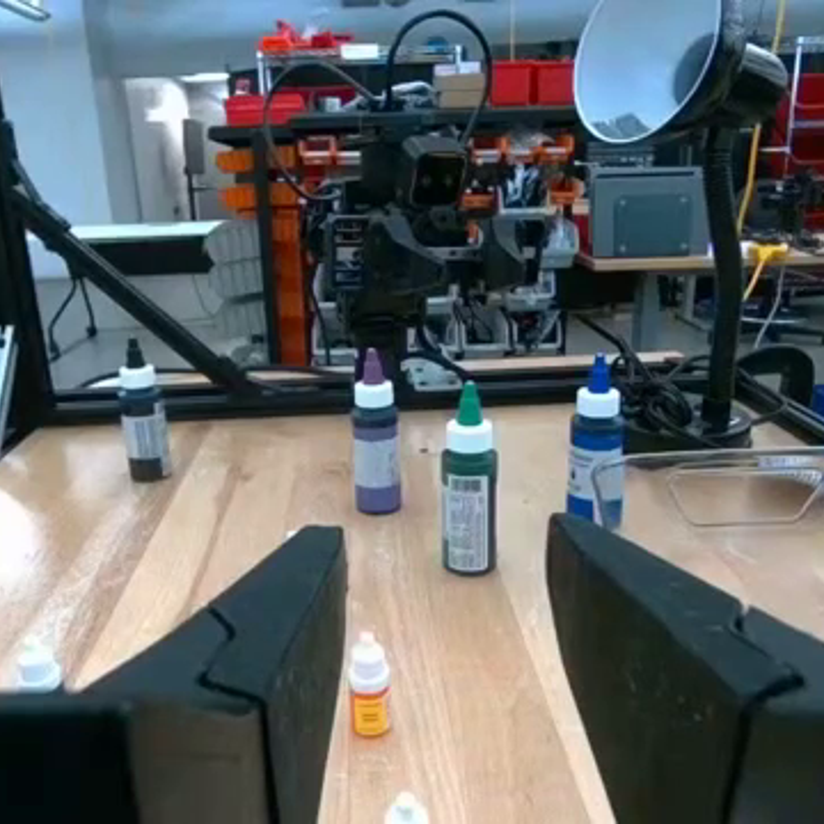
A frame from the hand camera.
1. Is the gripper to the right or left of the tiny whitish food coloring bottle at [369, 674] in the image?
right
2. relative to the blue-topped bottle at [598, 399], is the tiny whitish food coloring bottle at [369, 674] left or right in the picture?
left
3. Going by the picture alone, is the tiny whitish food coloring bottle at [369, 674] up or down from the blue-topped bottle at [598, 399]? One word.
down
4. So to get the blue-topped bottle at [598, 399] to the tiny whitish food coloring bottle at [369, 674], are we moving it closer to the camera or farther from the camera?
closer
